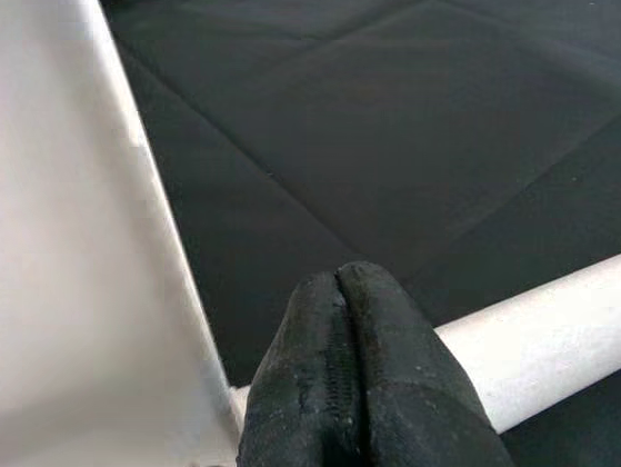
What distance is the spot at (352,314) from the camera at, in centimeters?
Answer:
Roughly 8 centimeters from the viewpoint.
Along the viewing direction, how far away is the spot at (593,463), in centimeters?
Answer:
Somewhere near 18 centimeters.
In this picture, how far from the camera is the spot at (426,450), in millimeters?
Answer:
Close to 55 millimeters.
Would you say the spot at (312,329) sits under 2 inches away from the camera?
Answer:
No
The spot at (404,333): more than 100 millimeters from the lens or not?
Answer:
No
